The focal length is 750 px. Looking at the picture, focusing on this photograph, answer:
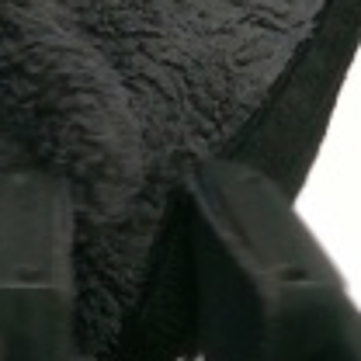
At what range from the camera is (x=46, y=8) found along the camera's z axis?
3.65 inches

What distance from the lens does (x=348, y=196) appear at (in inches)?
5.25

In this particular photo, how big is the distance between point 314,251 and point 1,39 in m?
0.043

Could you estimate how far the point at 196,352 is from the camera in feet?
0.316

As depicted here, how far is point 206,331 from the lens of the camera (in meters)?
0.087

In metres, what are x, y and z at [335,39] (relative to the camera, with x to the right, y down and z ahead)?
(0.021, -0.020, 0.111)

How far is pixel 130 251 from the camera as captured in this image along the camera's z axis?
92 millimetres

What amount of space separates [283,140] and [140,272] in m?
0.027

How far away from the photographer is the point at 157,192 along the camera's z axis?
0.095 m

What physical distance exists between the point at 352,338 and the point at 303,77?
45 millimetres

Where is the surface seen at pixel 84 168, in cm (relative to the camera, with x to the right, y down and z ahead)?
(-1.2, -0.1, 9.0)

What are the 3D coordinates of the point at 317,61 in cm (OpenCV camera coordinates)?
(1.8, -1.6, 10.8)

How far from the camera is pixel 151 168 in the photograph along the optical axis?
9.5 centimetres

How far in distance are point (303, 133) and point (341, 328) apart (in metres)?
0.038

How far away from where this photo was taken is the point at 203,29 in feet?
0.337

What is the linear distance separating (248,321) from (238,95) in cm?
3.6

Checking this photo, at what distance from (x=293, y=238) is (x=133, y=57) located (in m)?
0.033

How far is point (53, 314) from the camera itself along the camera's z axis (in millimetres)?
70
